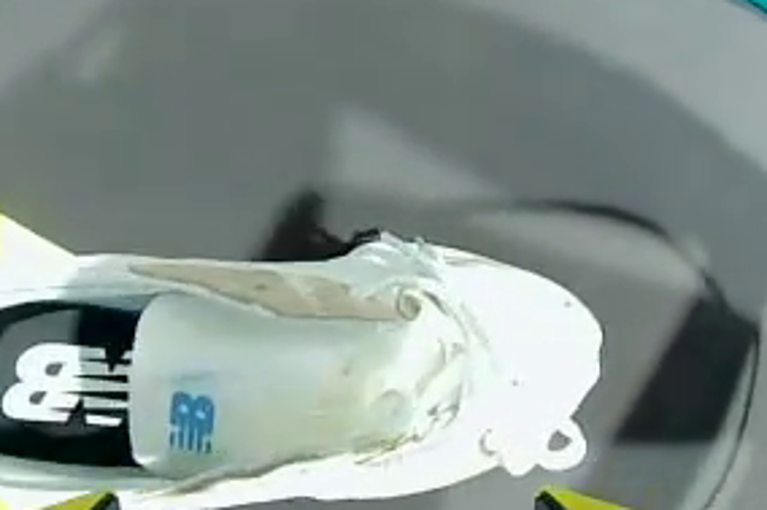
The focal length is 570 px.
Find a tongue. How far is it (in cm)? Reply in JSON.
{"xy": [233, 398], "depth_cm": 16.3}
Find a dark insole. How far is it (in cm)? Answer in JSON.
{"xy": [22, 381], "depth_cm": 18.4}
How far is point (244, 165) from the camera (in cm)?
24.8
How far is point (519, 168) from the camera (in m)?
0.288
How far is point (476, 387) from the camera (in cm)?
19.4
